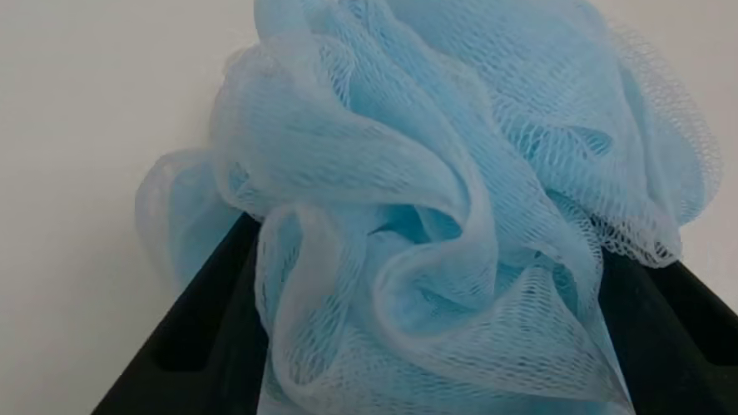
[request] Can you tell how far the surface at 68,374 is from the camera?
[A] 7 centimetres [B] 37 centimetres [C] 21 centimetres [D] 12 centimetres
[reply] [C] 21 centimetres
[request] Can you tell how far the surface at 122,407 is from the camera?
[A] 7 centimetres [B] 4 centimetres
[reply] [A] 7 centimetres
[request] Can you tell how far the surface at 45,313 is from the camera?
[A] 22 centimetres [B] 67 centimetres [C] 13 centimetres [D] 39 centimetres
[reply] [A] 22 centimetres
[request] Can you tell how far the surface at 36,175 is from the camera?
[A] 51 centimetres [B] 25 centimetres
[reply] [B] 25 centimetres
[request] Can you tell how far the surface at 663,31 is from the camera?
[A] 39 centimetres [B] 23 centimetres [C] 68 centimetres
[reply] [B] 23 centimetres
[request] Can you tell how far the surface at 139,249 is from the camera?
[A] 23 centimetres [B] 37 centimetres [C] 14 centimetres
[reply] [A] 23 centimetres
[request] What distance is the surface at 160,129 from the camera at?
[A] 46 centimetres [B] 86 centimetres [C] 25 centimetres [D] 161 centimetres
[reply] [C] 25 centimetres
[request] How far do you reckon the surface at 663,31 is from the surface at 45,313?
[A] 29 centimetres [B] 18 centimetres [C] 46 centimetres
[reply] [A] 29 centimetres
